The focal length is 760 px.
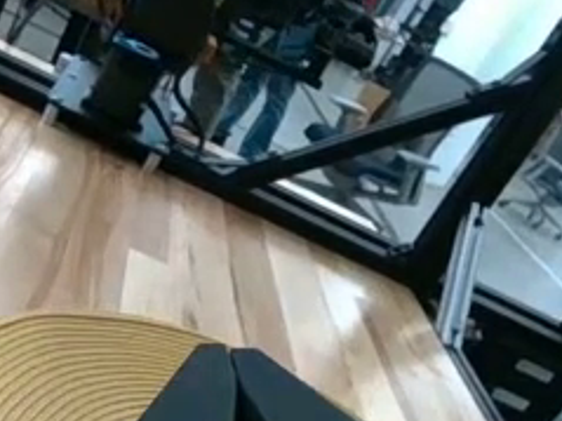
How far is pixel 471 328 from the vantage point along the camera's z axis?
2.763 feet

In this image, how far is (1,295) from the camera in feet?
1.37

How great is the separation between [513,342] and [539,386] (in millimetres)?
76

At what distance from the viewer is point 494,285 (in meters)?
0.91

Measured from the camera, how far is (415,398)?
0.59m

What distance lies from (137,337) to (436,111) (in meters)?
0.44

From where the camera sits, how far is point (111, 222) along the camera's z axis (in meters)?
0.59

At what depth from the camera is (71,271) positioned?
485 mm

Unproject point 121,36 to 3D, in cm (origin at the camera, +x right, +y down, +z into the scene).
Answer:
(-15.4, -16.6, 72.2)

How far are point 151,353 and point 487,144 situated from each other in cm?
48.8

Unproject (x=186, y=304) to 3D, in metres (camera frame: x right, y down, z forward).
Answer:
(-0.067, 0.066, 0.530)

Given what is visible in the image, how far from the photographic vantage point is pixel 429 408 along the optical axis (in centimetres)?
59.0

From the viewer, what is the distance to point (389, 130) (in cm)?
78.2

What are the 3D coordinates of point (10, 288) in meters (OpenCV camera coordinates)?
(-0.160, 0.045, 0.430)

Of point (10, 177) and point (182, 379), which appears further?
point (10, 177)

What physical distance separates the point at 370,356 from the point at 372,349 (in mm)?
14

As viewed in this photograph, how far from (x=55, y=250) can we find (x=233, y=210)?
0.941 feet

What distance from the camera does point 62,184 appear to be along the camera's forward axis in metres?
0.60

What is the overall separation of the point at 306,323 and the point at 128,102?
290 mm

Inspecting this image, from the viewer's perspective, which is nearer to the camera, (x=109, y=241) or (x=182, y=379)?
(x=182, y=379)
